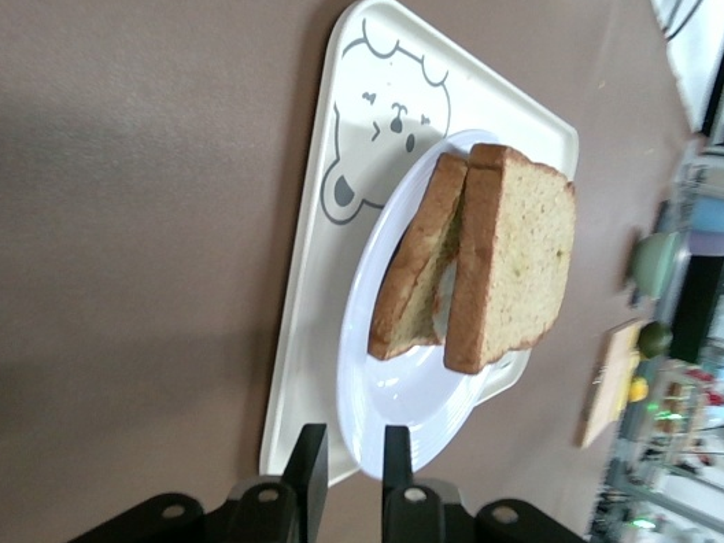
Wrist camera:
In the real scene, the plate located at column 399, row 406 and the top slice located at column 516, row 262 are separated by 123mm, point to point.
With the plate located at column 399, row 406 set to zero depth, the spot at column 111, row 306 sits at -149mm.
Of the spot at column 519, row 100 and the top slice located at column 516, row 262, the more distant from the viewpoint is the spot at column 519, row 100.
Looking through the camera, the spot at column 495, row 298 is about 273mm away.
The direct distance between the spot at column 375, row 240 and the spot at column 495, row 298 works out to 79mm.
